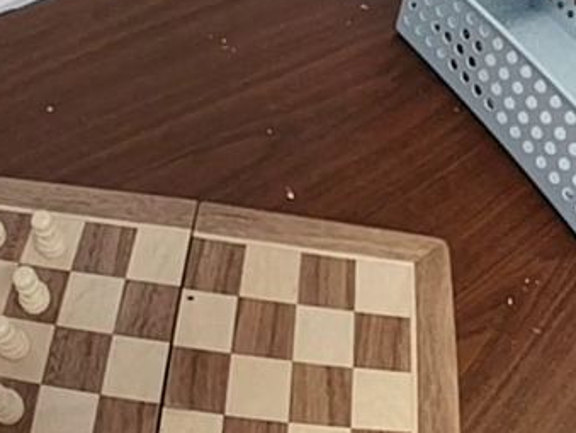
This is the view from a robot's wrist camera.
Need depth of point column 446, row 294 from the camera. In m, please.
0.300
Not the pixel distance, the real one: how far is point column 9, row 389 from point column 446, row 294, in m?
0.226
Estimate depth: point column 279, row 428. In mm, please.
248
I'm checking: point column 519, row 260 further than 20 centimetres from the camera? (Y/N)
Y.
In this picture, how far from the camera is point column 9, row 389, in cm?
23.2
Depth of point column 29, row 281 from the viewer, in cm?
24.8
